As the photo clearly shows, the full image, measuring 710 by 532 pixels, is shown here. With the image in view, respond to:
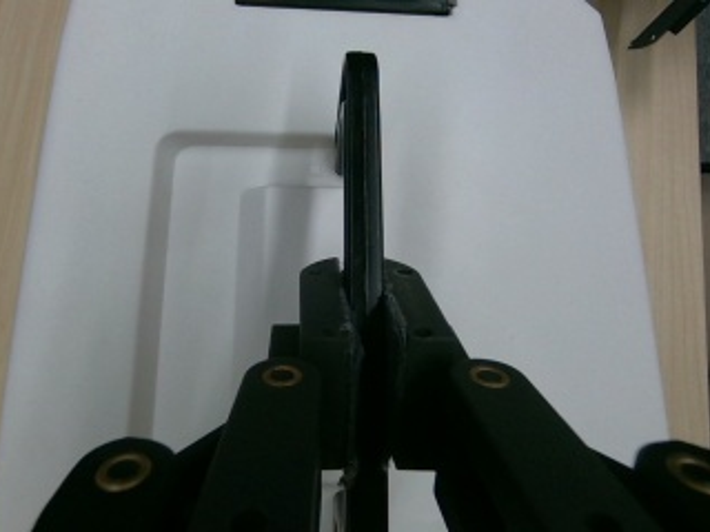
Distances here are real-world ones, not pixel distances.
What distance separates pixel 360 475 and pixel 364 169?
6.2cm

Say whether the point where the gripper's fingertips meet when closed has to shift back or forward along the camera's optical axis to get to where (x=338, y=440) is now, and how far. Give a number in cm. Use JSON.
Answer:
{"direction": "back", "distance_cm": 3.5}

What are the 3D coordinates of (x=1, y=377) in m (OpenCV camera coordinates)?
(-0.219, 0.070, 0.277)

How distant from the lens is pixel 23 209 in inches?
11.82

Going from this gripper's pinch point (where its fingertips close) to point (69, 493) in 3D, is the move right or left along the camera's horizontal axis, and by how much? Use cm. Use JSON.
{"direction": "left", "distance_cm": 3.2}

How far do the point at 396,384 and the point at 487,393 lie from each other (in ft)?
0.052

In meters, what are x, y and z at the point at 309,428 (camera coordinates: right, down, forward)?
(-0.006, 0.021, 0.061)

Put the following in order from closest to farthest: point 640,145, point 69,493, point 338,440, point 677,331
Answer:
point 69,493
point 338,440
point 677,331
point 640,145

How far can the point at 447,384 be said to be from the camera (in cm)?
7.4

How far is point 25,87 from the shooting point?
320 mm

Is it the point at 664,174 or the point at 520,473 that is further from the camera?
the point at 664,174

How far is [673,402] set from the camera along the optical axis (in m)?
0.283

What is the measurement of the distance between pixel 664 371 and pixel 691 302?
0.143 feet

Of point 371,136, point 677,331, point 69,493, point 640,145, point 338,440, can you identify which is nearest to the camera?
point 69,493

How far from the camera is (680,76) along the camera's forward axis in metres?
0.322

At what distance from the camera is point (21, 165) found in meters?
0.307

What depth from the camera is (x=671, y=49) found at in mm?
326

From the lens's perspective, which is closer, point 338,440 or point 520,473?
point 520,473

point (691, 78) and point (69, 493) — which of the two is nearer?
point (69, 493)

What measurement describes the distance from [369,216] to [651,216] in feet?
0.874

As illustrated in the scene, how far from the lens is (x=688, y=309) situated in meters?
0.293

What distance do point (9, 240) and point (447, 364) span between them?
32.7 centimetres

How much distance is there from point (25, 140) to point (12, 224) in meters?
0.061

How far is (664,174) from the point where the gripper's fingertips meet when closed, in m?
0.278

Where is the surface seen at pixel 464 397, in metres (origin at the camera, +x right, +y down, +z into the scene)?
(0.015, 0.018, 0.069)

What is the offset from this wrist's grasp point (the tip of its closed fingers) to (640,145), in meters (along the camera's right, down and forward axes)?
(0.175, -0.081, 0.200)

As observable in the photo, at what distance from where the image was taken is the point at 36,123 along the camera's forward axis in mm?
314
